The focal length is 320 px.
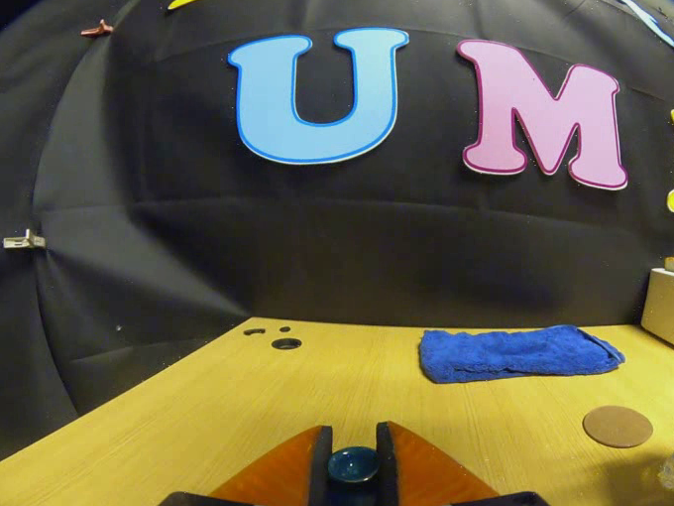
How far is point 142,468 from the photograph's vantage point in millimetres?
182

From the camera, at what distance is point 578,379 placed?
0.320m

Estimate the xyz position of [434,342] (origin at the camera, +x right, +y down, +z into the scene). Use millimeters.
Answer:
(159, 163, 478)

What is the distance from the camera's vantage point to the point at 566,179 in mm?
445

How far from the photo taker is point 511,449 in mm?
215

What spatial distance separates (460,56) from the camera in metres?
0.430

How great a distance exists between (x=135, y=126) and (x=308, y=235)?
511 millimetres

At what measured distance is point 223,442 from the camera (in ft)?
0.824

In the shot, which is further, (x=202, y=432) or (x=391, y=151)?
(x=391, y=151)

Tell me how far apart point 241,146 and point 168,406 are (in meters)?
0.497

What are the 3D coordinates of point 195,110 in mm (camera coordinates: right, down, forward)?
(-285, -334, 539)

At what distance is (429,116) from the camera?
473mm

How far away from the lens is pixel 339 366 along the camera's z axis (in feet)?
1.492

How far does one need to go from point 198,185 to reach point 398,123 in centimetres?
40.0

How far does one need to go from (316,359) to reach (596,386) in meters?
0.439

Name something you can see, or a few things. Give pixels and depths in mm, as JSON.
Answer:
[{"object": "table", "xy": [228, 406], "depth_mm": 325}]

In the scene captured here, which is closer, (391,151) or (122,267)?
(391,151)

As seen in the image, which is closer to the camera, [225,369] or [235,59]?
[225,369]
